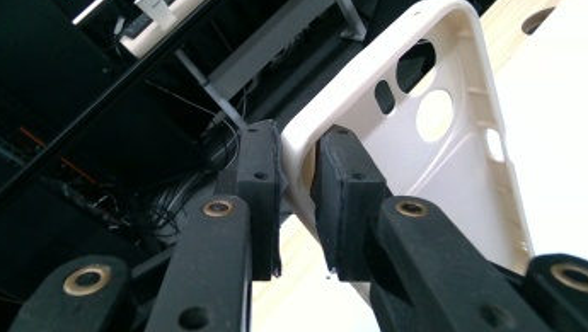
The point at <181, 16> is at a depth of 1.02 m.
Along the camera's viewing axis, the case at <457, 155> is 0.14 m out.
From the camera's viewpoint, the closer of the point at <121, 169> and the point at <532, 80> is the point at <532, 80>.
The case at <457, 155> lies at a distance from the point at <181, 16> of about 1.05 m.
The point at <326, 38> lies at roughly 1.95 m from the camera.
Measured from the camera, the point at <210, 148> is 1.83 m away.
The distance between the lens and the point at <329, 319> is 0.32 m.
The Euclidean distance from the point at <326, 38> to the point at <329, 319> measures 1.82 m.
